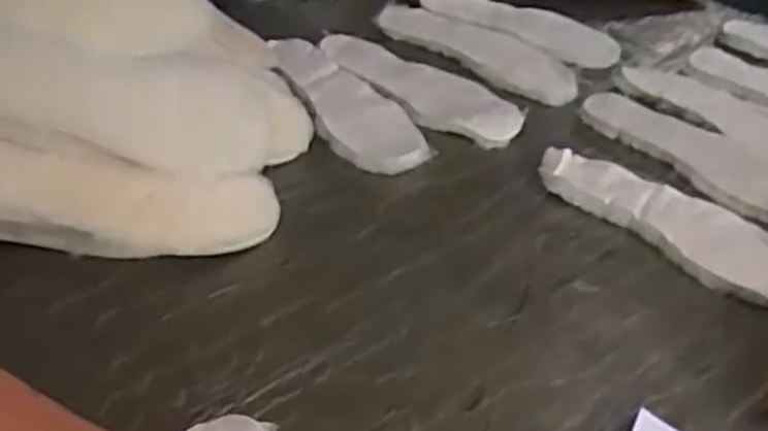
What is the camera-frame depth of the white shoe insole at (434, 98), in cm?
91.6
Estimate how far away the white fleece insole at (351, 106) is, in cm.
86.3
